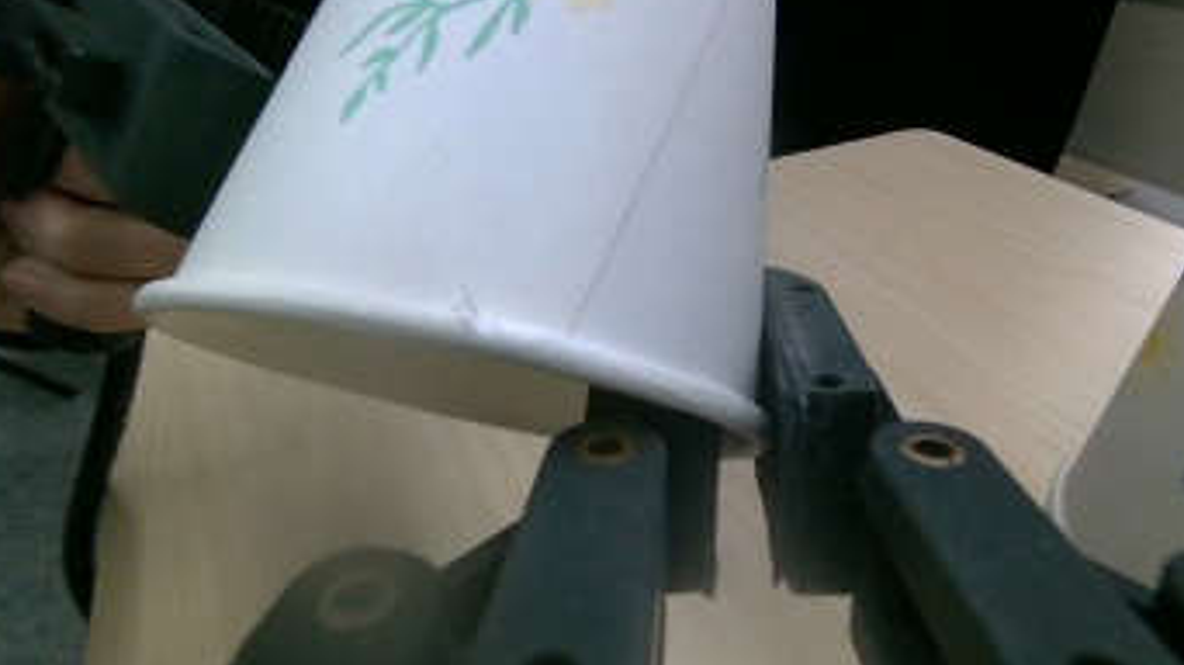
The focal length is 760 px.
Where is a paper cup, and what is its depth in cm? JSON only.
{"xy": [476, 251], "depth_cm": 7.3}
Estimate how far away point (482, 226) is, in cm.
7.4
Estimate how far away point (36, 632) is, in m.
1.125
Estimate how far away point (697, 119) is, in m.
0.086
